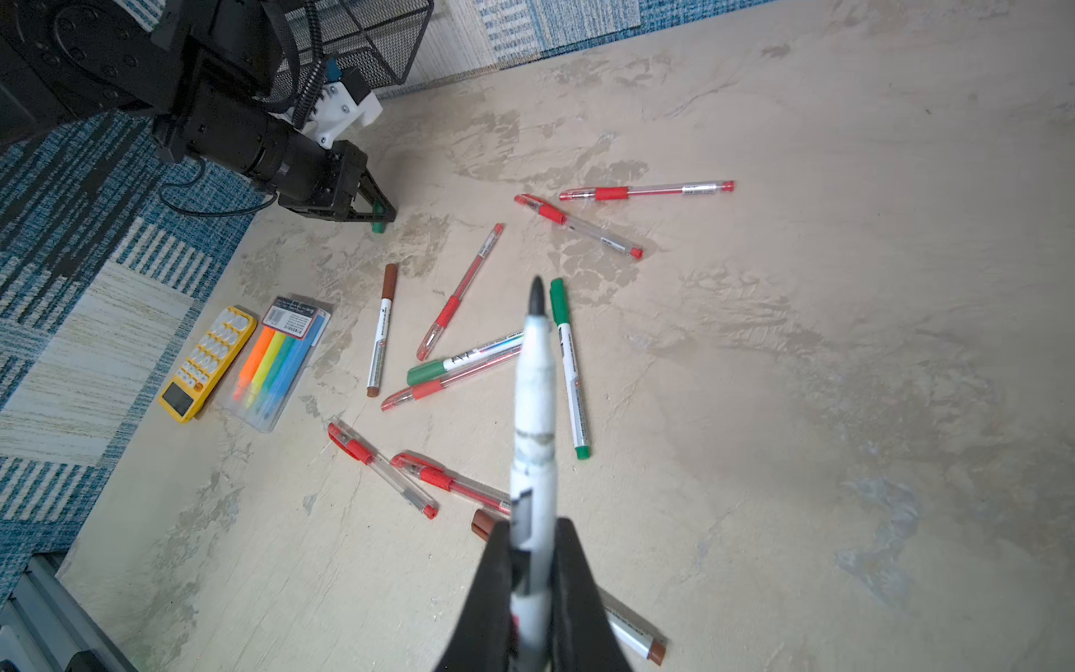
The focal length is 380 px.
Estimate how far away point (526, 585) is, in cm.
8.1
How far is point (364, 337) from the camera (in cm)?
41.5
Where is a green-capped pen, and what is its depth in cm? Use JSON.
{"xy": [557, 292], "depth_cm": 32.8}
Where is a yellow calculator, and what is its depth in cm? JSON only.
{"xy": [207, 362], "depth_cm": 48.8}
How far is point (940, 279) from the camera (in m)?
0.233
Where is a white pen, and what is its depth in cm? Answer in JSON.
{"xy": [535, 374], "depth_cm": 8.4}
